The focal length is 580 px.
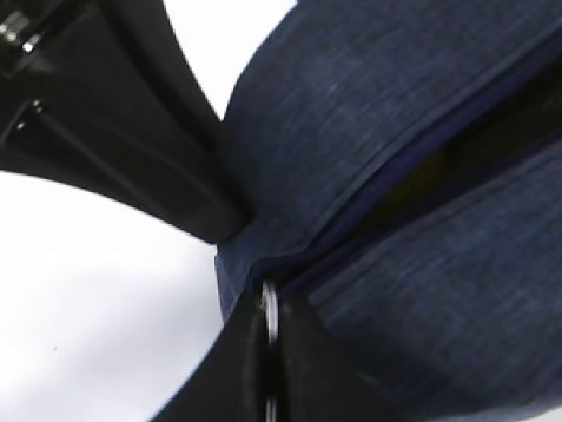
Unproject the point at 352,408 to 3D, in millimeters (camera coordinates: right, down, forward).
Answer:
(10, 26, 77)

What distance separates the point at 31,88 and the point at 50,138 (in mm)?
15

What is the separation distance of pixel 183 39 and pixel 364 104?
279 mm

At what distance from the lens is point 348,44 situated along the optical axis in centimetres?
13.7

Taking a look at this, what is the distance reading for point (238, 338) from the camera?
0.10 m

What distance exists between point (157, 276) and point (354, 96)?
226 mm

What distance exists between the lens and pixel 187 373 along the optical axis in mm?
311

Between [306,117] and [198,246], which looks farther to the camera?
[198,246]

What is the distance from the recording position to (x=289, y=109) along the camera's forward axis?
0.14m

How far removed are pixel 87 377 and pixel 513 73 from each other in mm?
276

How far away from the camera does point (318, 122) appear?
13.7cm

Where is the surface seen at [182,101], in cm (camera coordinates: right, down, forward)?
(-2.8, -3.1, 16.3)

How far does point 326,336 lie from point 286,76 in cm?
7.2

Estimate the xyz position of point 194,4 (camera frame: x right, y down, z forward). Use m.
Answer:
(-0.058, -0.139, 0.390)

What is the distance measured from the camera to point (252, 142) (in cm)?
15.3

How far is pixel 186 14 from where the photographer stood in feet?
1.27

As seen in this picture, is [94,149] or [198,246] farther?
[198,246]

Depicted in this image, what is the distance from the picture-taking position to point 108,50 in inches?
5.61

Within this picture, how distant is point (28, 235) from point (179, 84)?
230 millimetres

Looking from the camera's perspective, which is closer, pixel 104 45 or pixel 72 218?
pixel 104 45

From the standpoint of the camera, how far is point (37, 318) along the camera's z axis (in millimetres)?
332
